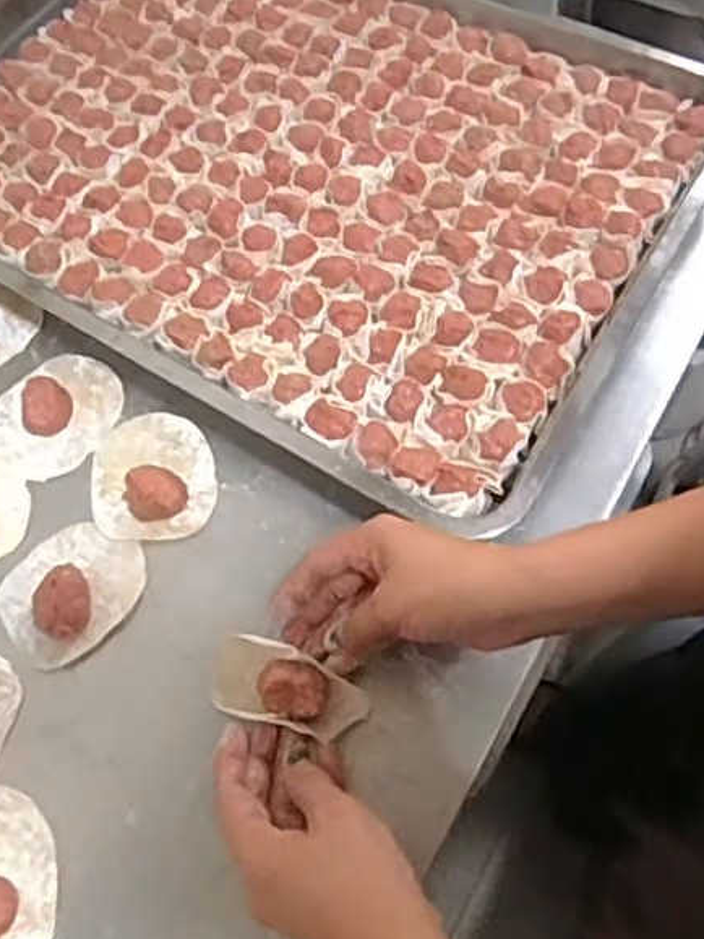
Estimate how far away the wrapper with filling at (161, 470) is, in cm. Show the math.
Edges: (154, 412), (154, 543)
Physical span ≈ 8.0 cm
Apparent span = 543 - 412 = 131 px
Focal length ≈ 930 px
Distance from the camera = focal length · physical span / apparent span = 930 · 8.0 / 131 = 56.8 cm
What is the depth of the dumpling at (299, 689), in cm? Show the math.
Edges: (218, 668), (368, 711)
Physical span ≈ 8.2 cm
Apparent span = √((368 - 218)² + (711 - 668)²) = 156 px
Distance from the camera = focal length · physical span / apparent span = 930 · 8.2 / 156 = 48.9 cm
